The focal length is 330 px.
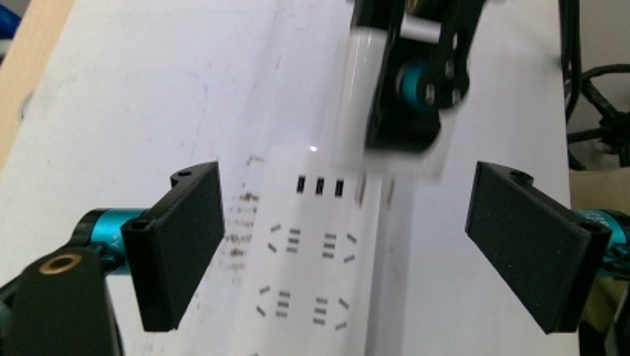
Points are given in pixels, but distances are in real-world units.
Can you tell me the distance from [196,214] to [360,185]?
0.159 metres

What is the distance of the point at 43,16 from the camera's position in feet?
1.264

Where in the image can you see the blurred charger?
[358,77]

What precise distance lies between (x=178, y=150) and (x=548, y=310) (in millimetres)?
293

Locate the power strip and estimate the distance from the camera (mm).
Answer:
(314, 268), 223 mm

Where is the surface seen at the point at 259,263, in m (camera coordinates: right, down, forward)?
(-0.038, 0.059, 0.230)

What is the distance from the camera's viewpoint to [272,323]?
0.711 feet

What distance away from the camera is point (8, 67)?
1.213 feet

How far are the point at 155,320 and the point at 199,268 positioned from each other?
0.018 metres

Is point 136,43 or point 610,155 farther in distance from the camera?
point 610,155

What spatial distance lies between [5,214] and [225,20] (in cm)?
28.0

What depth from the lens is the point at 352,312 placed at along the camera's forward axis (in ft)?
0.692

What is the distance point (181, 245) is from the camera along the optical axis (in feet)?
0.261

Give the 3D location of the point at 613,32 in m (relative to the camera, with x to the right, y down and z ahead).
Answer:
(0.869, -0.423, 0.954)

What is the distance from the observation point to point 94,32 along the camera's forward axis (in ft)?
1.192

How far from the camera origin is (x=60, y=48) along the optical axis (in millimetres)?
365

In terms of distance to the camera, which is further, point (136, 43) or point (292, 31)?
point (136, 43)

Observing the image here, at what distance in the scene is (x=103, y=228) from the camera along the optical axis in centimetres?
7.8
